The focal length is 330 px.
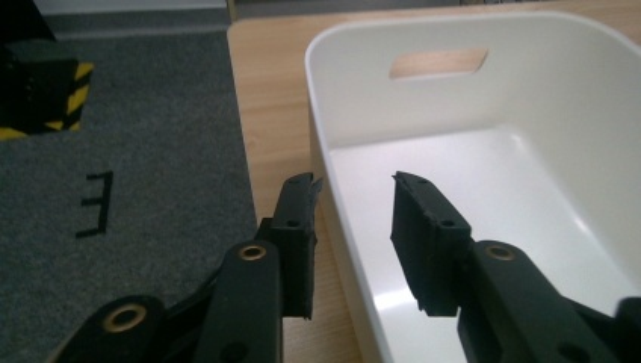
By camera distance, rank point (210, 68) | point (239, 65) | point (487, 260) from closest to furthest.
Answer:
point (487, 260) → point (239, 65) → point (210, 68)

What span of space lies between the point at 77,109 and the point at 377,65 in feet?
3.874

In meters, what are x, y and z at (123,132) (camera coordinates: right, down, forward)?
(-0.616, -0.152, 1.013)

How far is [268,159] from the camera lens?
0.246 meters

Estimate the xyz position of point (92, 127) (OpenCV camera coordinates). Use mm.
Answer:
(-711, -166, 1013)

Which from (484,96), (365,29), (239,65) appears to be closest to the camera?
(365,29)

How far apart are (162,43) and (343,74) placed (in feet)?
4.309

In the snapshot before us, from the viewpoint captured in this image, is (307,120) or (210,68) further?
(210,68)

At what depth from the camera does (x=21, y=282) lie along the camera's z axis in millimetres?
754

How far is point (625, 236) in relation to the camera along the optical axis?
0.207 m

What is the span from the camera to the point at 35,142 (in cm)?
96.5

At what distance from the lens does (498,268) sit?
0.213ft

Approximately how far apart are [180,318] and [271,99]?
24.2 cm

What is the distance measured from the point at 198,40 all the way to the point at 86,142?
585 millimetres

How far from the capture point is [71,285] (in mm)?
759

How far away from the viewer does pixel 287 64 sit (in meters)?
0.310

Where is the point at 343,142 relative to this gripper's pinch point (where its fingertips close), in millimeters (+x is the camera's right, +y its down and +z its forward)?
(8, -37, 140)

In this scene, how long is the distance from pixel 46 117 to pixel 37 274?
1.718 feet

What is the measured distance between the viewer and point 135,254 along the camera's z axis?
2.656 ft

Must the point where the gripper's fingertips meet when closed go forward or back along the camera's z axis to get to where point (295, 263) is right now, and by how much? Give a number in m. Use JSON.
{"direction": "back", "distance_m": 0.039}

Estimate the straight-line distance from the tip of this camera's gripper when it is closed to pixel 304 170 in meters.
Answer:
0.133

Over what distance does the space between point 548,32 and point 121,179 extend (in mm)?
1009

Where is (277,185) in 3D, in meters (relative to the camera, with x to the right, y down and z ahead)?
(-0.031, 0.003, 0.234)

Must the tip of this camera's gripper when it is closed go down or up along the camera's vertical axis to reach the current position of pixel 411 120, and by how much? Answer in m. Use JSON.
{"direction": "up", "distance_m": 0.055}

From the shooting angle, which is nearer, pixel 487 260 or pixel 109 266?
pixel 487 260

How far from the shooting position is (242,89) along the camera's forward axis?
0.941 feet

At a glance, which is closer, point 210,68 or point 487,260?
point 487,260
